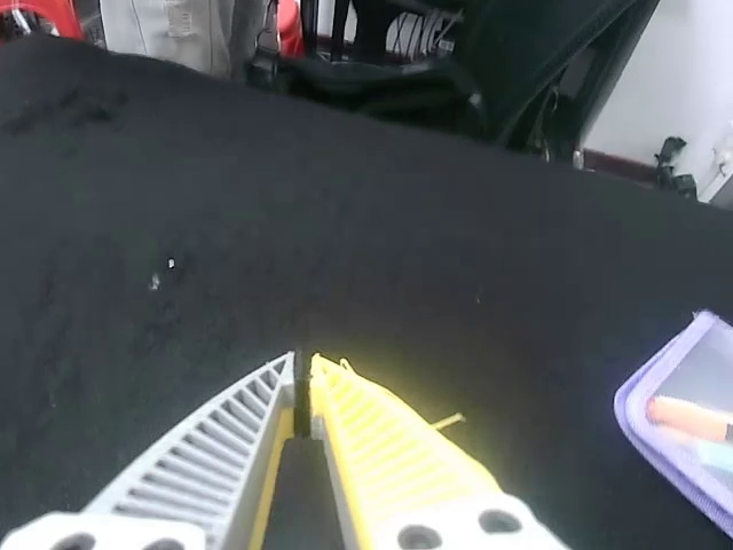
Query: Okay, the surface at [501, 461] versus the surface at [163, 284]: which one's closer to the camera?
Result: surface at [501, 461]
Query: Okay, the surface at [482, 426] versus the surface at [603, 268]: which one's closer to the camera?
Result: surface at [482, 426]
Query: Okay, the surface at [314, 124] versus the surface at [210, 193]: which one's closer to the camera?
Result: surface at [210, 193]
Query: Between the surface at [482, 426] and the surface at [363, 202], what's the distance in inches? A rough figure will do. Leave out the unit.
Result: 8
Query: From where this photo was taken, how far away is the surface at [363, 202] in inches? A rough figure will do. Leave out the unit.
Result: 17
